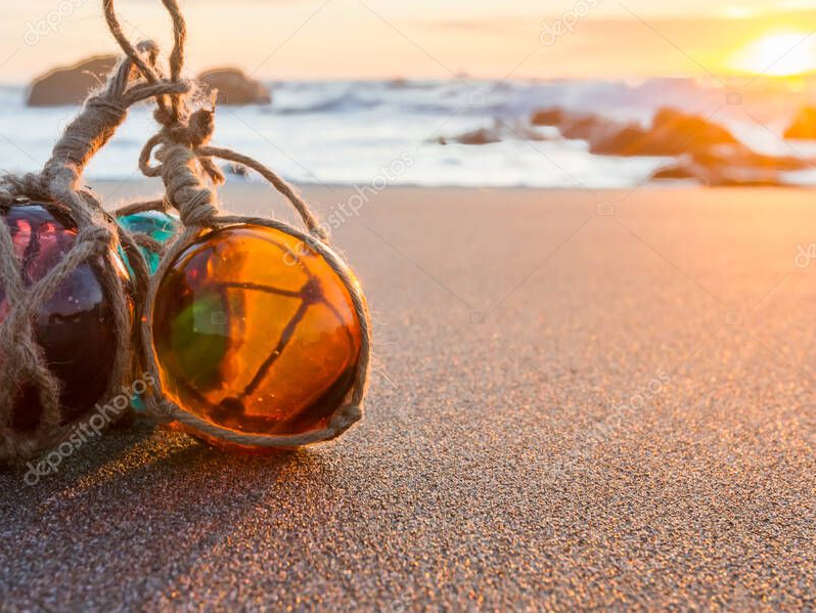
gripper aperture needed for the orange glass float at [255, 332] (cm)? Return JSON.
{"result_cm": 8.5}

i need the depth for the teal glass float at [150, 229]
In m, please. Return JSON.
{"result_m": 0.655}

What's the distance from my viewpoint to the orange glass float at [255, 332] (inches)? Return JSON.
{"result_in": 22.3}

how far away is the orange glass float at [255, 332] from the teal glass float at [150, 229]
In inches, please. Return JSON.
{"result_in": 4.3}

